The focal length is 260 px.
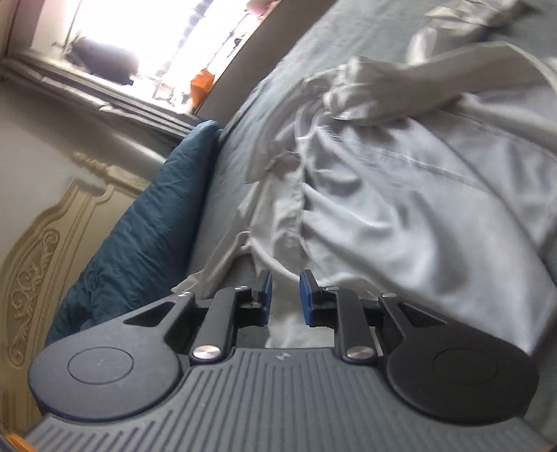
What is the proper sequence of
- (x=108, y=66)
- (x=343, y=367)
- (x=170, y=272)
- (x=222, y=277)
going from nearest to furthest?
(x=343, y=367), (x=222, y=277), (x=170, y=272), (x=108, y=66)

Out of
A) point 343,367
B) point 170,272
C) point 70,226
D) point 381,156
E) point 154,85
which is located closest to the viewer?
point 343,367

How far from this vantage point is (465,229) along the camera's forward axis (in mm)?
173

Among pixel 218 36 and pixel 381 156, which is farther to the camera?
pixel 218 36

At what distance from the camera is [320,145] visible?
37.0 cm

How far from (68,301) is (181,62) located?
6.603ft

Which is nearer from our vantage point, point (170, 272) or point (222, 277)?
point (222, 277)

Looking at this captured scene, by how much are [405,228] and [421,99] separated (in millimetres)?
138

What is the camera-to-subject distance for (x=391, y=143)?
271 millimetres

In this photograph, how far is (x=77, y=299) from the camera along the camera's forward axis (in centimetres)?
69.8

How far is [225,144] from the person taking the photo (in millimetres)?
1035

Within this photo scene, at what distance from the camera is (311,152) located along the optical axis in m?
0.379

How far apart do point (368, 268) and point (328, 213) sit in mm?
102

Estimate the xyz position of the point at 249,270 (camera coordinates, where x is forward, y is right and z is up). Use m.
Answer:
(0.452, -0.063, -0.083)

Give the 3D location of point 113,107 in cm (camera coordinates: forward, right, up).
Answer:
(133.4, -114.8, 78.0)

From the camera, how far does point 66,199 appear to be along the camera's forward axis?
3.551 feet

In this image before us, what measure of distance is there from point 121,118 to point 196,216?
1169 mm

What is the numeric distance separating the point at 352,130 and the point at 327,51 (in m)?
0.390

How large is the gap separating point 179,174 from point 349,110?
77.2cm

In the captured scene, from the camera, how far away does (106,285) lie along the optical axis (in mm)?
667

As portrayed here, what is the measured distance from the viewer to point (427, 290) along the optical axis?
0.184m

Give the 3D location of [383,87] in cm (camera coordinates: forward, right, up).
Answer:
(24.2, 10.8, 14.9)

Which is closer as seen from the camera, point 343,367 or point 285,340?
point 343,367
